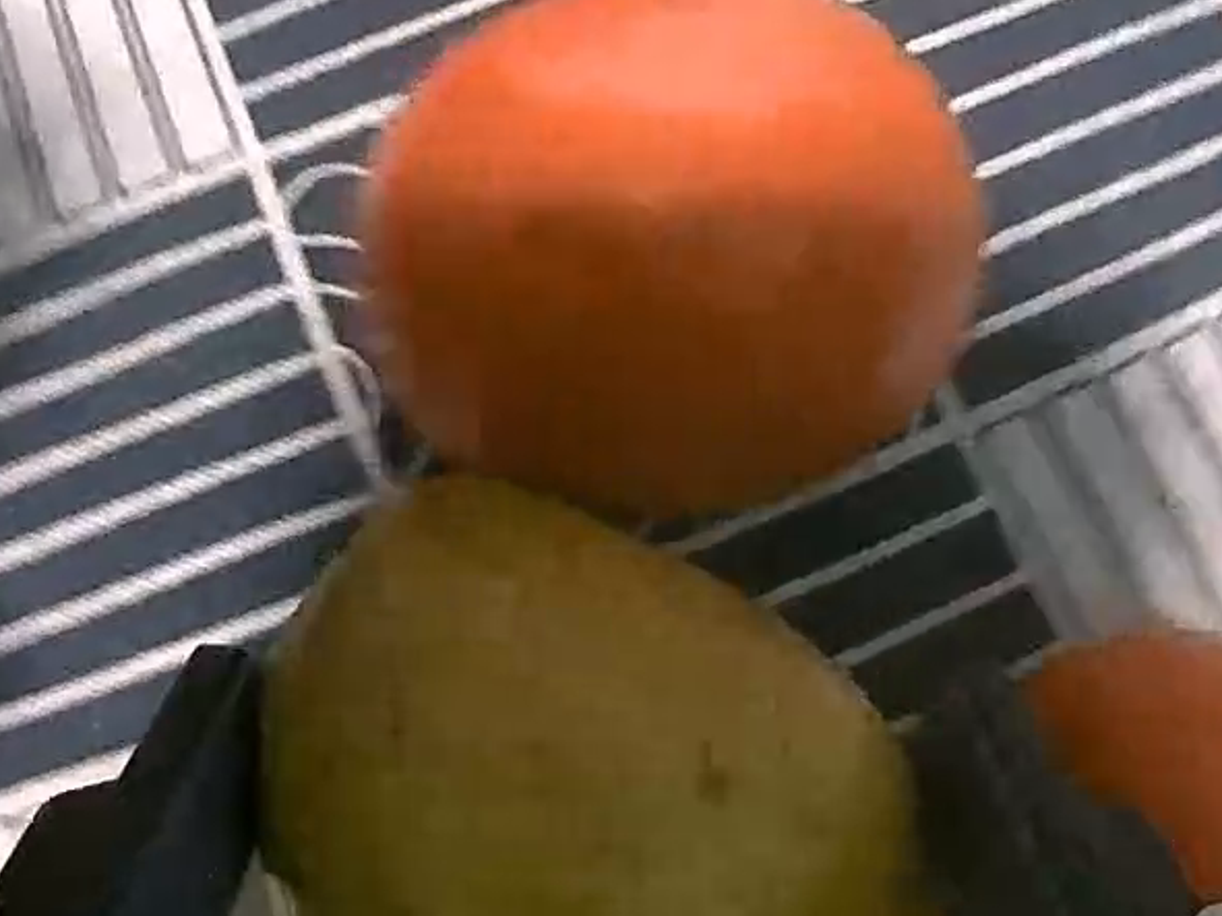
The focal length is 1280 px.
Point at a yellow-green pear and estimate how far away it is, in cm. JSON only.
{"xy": [606, 863], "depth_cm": 9.0}
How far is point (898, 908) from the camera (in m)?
0.097
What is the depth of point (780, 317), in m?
0.109
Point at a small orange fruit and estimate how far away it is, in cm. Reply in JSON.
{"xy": [1206, 759], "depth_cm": 11.4}
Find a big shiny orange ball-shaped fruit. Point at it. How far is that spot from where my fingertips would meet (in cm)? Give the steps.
Where the fingertips would meet: at (602, 709), depth ≈ 12.9 cm
Big shiny orange ball-shaped fruit: at (673, 236), depth ≈ 10.8 cm
Forward = object depth − fingertip depth = 10.8 − 12.9 = -2.1 cm
Right of the fingertips ≈ 0.6 cm
Down from the fingertips ≈ -4.7 cm
Total distance = √(forward² + right² + down²) = √((-2.1)² + 0.6² + (-4.7)²) = 5.2 cm
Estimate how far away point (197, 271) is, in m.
0.172
